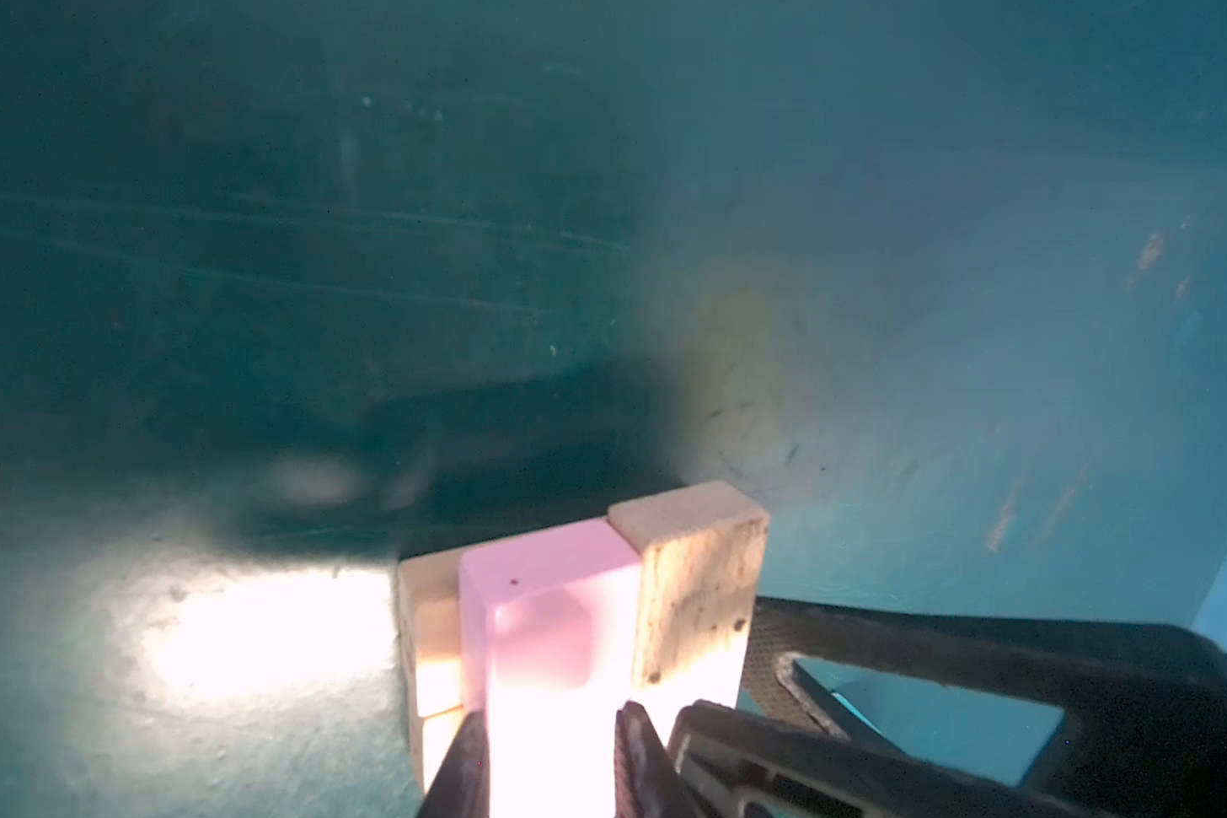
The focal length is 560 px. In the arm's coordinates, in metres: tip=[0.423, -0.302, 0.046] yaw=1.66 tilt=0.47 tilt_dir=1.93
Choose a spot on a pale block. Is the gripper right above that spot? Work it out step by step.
Pale block: pixel (549, 584)
Spot straight below the gripper: (537, 705)
Offset right in the image ≈ 0.003 m
Offset up in the image ≈ 0.022 m
Image right, in the arm's axes = (cos(yaw), sin(yaw)) = (cos(1.66), sin(1.66)) = (-0.089, 0.996)
Image up, in the arm's axes = (-sin(yaw), cos(yaw)) = (-0.996, -0.089)
Move = offset right * image right + offset up * image up = 0.003 * (-0.089, 0.996) + 0.022 * (-0.996, -0.089) = (-0.022, 0.001) m
Goal = tip + move = (0.423, -0.302) + (-0.022, 0.001) = (0.401, -0.301) m
Distance to move = sqrt((-0.022)^2 + 0.001^2) = 0.022 m
Lined up (within 0.02 m)? 0.022 >= 0.02, so no
